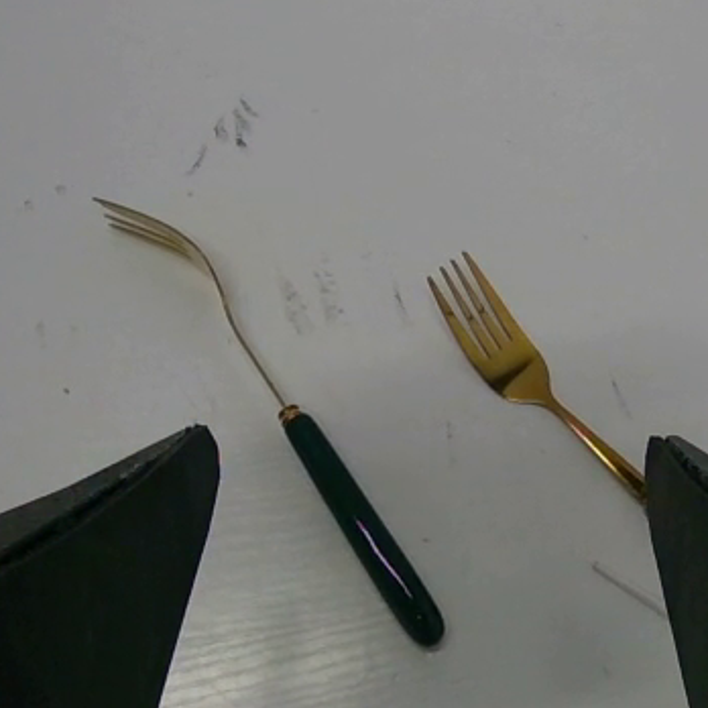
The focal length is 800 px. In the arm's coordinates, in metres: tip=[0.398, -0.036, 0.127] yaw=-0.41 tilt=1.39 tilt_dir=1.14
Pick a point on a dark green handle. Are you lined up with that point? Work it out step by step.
Dark green handle: pixel (369, 538)
Going straight down, the gripper lands at: (404, 583)
Error right in the image ≈ -0.011 m
Error up in the image ≈ 0.014 m
Image right, in the arm's axes = (cos(yaw), sin(yaw)) = (cos(-0.41), sin(-0.41)) = (0.917, -0.399)
Image up, in the arm's axes = (-sin(yaw), cos(yaw)) = (0.399, 0.917)
Move = error right × image right + error up × image up = -0.011 × (0.917, -0.399) + 0.014 × (0.399, 0.917) = (-0.005, 0.017) m
Goal = tip + move = (0.398, -0.036) + (-0.005, 0.017) = (0.393, -0.019) m
Length of the move = √((-0.005)² + 0.017²) = 0.018 m
Lined up (within 0.02 m)? 0.018 < 0.02, so yes
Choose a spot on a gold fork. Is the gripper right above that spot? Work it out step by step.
Gold fork: pixel (491, 338)
Going straight down, the gripper lands at: (404, 583)
Error right in the image ≈ 0.027 m
Error up in the image ≈ 0.088 m
Image right, in the arm's axes = (cos(yaw), sin(yaw)) = (cos(-0.41), sin(-0.41)) = (0.917, -0.399)
Image up, in the arm's axes = (-sin(yaw), cos(yaw)) = (0.399, 0.917)
Move = error right × image right + error up × image up = 0.027 × (0.917, -0.399) + 0.088 × (0.399, 0.917) = (0.060, 0.070) m
Goal = tip + move = (0.398, -0.036) + (0.060, 0.070) = (0.458, 0.034) m
Length of the move = √(0.060² + 0.070²) = 0.092 m
Lined up (within 0.02 m)? 0.092 ≥ 0.02, so no
